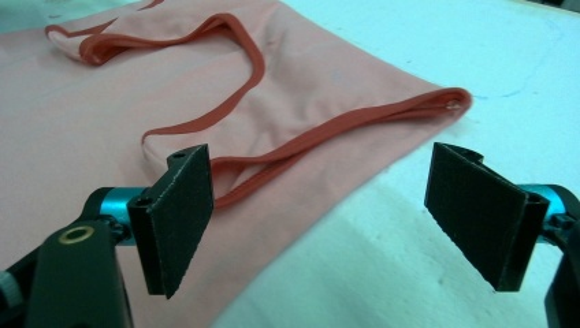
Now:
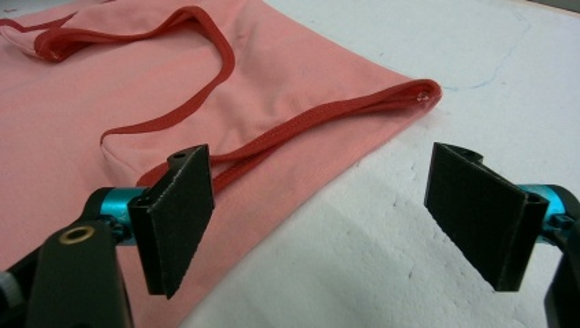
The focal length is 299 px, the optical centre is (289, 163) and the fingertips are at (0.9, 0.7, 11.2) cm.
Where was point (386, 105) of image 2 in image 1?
[415, 112]
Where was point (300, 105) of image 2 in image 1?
[330, 111]
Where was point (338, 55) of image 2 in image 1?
[366, 62]
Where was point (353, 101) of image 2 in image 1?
[383, 108]
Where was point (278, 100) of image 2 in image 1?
[309, 105]
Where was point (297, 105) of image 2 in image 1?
[328, 111]
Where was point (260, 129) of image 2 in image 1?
[292, 133]
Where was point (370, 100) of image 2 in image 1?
[399, 107]
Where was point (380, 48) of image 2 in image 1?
[408, 56]
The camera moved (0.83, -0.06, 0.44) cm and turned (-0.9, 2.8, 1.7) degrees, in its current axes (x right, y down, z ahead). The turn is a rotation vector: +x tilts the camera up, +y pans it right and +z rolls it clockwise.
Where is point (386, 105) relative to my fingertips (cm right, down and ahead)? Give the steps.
Same point in image 1: (415, 112)
Lens distortion: small
Without the rotation = (415, 112) rotated by (0.9, -2.8, -1.7) degrees = (397, 105)
Shift in x = 397 - 386 = 11 px
Pixels from centre = 397 - 289 = 108 px
Depth = (focal length * move right - pixels from centre * move ahead) / shift = (299 * 0.83 - 108 * 0.44) / 11 = (248.17 - 47.52) / 11 = 200.65 / 11 = 18.2 cm
Right of the camera = (x - centre x) * depth / focal length = (386 - 289) * 18.2 / 299 = 5.9 cm
Down from the camera = (y - centre y) * depth / focal length = (105 - 163) * 18.2 / 299 = -3.5 cm
From the fingertips = (right, down, depth) - fingertips = (5.9, -3.5, 18.2) - (0.9, 0.7, 11.2) = (5.0, -4.2, 7.0) cm
Is that point where the fingertips would close? no
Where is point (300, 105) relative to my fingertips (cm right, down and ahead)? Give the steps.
Same point in image 1: (330, 111)
Lens distortion: small
Without the rotation = (330, 111) rotated by (0.9, -2.8, -1.7) degrees = (314, 105)
Shift in x = 314 - 300 = 14 px
Pixels from centre = 314 - 289 = 25 px
Depth = (focal length * move right - pixels from centre * move ahead) / shift = (299 * 0.83 - 25 * 0.44) / 14 = (248.17 - 11) / 14 = 237.17 / 14 = 16.9 cm
Right of the camera = (x - centre x) * depth / focal length = (300 - 289) * 16.9 / 299 = 0.6 cm
Down from the camera = (y - centre y) * depth / focal length = (105 - 163) * 16.9 / 299 = -3.3 cm
From the fingertips = (right, down, depth) - fingertips = (0.6, -3.3, 16.9) - (0.9, 0.7, 11.2) = (-0.3, -4.0, 5.7) cm
Is that point where the fingertips would close? no
